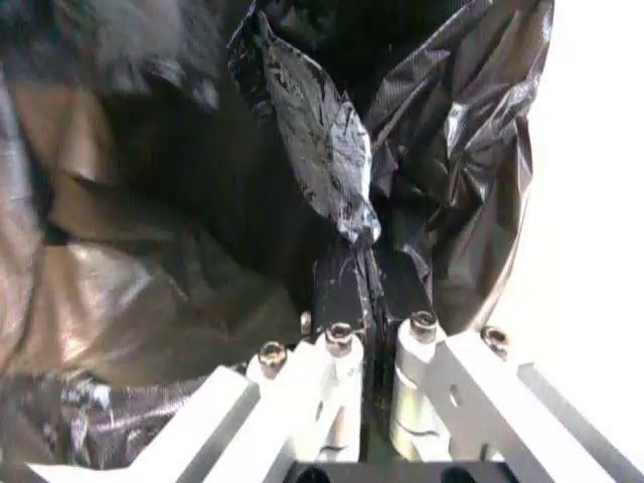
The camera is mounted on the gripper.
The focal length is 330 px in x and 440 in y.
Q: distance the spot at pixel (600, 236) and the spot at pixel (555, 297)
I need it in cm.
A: 4.6 centimetres
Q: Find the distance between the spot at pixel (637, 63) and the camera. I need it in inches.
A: 8.3 inches
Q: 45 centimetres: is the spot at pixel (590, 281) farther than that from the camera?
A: no
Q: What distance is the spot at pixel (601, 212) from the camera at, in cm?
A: 23.8 centimetres
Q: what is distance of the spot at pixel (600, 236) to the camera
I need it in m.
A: 0.243 metres
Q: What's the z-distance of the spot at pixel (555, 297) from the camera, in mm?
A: 261 millimetres
